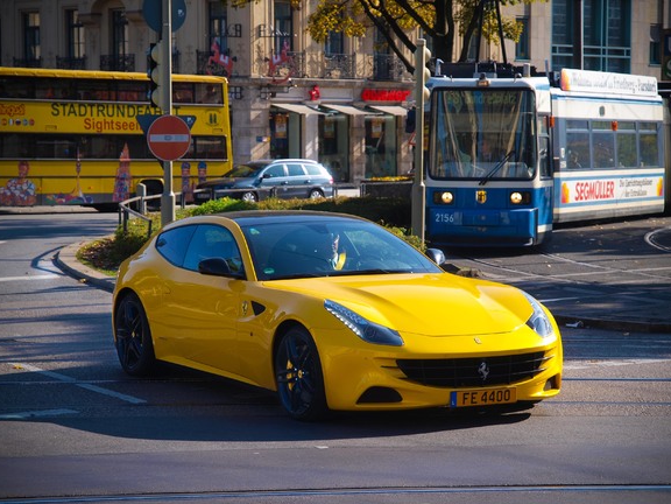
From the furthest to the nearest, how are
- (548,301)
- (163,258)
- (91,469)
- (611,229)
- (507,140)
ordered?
(611,229) → (507,140) → (548,301) → (163,258) → (91,469)

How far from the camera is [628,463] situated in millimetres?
7467

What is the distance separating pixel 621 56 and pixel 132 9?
24393 millimetres

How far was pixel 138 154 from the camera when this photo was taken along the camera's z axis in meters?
39.5

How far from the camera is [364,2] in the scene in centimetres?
3290

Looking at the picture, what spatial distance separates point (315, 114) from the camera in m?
59.3

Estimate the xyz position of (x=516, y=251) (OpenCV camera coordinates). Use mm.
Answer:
(3351, -11, 24754)

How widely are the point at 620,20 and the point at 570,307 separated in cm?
5186

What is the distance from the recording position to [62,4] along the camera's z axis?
5951 cm

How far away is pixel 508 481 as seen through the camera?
6.97 m

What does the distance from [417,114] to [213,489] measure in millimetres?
13183

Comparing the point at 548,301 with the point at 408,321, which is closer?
the point at 408,321

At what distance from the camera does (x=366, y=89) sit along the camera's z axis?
61.2 meters

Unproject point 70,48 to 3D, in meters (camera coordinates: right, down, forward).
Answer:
(-11.81, -9.06, 59.73)

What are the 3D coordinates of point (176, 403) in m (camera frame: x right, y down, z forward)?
(-1.16, 1.10, 9.74)

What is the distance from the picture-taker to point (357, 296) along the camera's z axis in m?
8.96

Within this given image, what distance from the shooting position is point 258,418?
29.8 ft

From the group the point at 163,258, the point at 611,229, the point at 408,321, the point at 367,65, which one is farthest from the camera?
the point at 367,65

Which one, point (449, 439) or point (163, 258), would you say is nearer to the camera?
point (449, 439)

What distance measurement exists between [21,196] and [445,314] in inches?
1193

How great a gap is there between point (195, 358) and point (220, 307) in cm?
62

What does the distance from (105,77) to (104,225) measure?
7.83 metres
